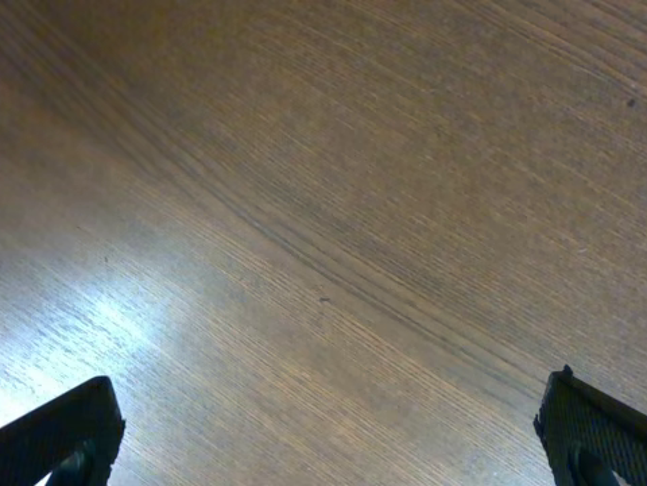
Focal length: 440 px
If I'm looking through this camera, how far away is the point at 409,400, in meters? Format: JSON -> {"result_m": 0.256}
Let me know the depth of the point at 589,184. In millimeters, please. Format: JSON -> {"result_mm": 221}
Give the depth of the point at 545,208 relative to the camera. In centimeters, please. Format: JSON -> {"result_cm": 22.7}
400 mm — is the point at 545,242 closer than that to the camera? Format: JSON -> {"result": true}
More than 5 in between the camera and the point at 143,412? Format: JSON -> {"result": true}
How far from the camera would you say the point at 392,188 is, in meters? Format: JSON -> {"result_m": 0.247}
